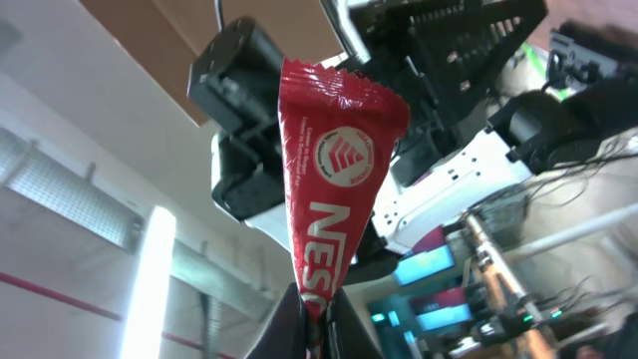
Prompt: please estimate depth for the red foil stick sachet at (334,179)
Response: 0.2 ft.

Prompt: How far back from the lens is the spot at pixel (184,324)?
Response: 7.6 ft.

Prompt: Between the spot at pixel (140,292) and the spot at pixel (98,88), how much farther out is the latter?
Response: 1.2 ft.

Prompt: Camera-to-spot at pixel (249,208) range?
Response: 1.0 ft.

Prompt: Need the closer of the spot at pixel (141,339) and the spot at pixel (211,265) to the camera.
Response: The spot at pixel (141,339).

